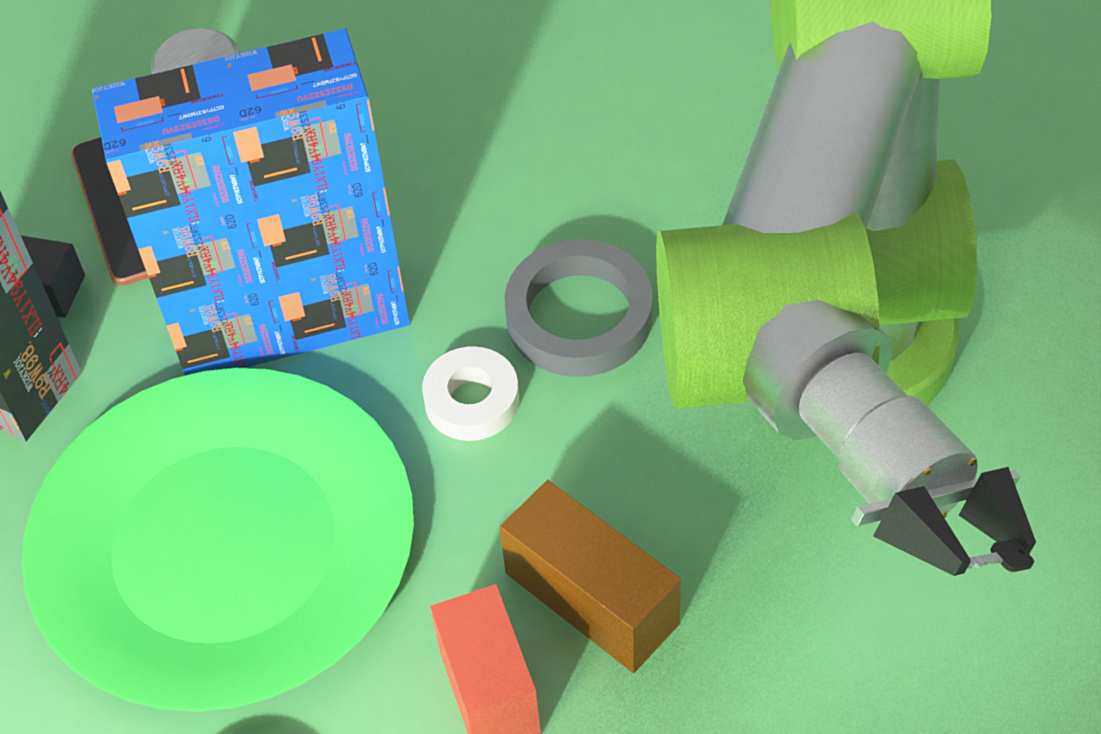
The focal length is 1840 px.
Distance, the block at column 485, row 664 to point column 773, row 247? Give it in centimeters. Digits only. Answer: 31
Depth of the block at column 485, row 664 from the viewer? Give it in centimeters. Digits only. Answer: 112
Which is nearer to us in this shot, the key at column 1005, row 556 or the plate at column 218, row 539? Answer: key
What's the depth of point column 101, row 614 in this frame? Give it in centimeters. Digits only. Answer: 122
